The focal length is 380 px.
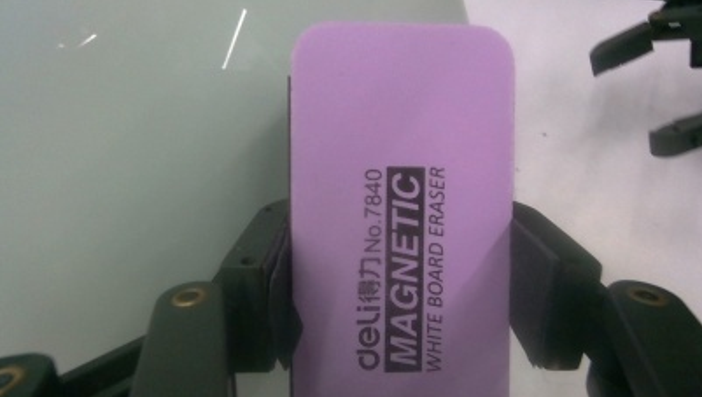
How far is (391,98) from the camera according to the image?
85 millimetres

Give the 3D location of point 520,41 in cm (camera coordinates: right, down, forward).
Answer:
(18.0, -16.7, 39.9)

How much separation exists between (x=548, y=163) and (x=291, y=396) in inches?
11.22

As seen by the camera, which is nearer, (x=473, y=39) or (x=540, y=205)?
(x=473, y=39)

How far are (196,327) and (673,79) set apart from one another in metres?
0.438

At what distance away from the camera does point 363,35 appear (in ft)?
0.276

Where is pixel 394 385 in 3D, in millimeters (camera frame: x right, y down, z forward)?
(10, 43, 85)

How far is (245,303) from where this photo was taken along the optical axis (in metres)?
0.070

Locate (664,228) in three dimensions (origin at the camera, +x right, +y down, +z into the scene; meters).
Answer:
(0.217, 0.021, 0.257)

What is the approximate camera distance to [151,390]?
4.8cm

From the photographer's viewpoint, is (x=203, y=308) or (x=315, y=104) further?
(x=315, y=104)

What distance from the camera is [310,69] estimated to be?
84 millimetres

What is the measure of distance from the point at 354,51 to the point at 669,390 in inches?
3.10

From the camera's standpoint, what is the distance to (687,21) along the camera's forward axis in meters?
0.250

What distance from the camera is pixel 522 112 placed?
1.112ft

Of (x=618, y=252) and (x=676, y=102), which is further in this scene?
(x=676, y=102)

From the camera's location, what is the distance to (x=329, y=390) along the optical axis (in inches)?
3.36

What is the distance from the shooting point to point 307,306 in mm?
85

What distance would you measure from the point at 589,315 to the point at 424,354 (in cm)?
3.5

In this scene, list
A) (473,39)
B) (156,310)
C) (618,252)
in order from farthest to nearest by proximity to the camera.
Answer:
(618,252)
(473,39)
(156,310)

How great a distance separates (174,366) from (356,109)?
60 millimetres

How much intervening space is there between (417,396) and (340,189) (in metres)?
0.050

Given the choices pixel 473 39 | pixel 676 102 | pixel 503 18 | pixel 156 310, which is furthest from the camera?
pixel 503 18
